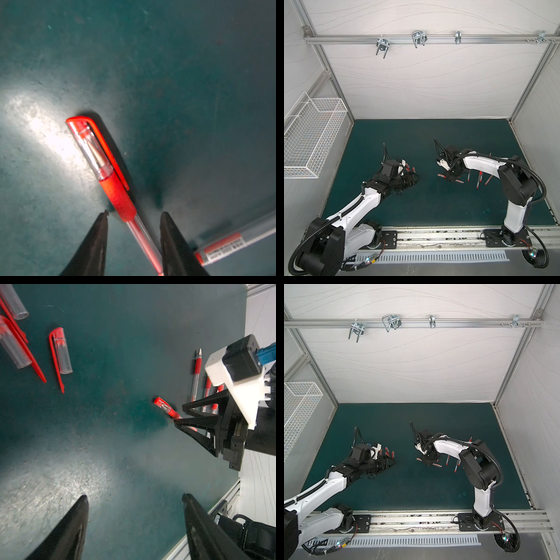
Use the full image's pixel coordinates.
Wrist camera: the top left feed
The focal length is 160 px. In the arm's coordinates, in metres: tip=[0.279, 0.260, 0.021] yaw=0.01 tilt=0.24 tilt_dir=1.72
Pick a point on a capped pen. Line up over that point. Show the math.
Capped pen: at (116, 193)
Where the gripper would land: (131, 221)
Error right in the picture ≈ -0.009 m
Error up in the picture ≈ 0.018 m
Picture right, in the arm's axes = (cos(yaw), sin(yaw)) = (cos(0.01), sin(0.01)) = (1.000, 0.010)
Picture up, in the arm's axes = (-sin(yaw), cos(yaw)) = (-0.010, 1.000)
Move = error right × picture right + error up × picture up = -0.009 × (1.000, 0.010) + 0.018 × (-0.010, 1.000) = (-0.009, 0.018) m
New position = tip + move = (0.279, 0.260) + (-0.009, 0.018) = (0.270, 0.278) m
Length of the move = √((-0.009)² + 0.018²) = 0.02012 m
Lined up already (within 0.02 m)? 0.02012 ≥ 0.02, so no
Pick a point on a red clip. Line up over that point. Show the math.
Red clip: at (108, 154)
Where the gripper would land: (131, 221)
Error right in the picture ≈ -0.014 m
Error up in the picture ≈ 0.040 m
Picture right, in the arm's axes = (cos(yaw), sin(yaw)) = (cos(0.01), sin(0.01)) = (1.000, 0.010)
Picture up, in the arm's axes = (-sin(yaw), cos(yaw)) = (-0.010, 1.000)
Move = error right × picture right + error up × picture up = -0.014 × (1.000, 0.010) + 0.040 × (-0.010, 1.000) = (-0.014, 0.040) m
New position = tip + move = (0.279, 0.260) + (-0.014, 0.040) = (0.265, 0.300) m
Length of the move = √((-0.014)² + 0.040²) = 0.042 m
Lined up already (within 0.02 m)? 0.042 ≥ 0.02, so no
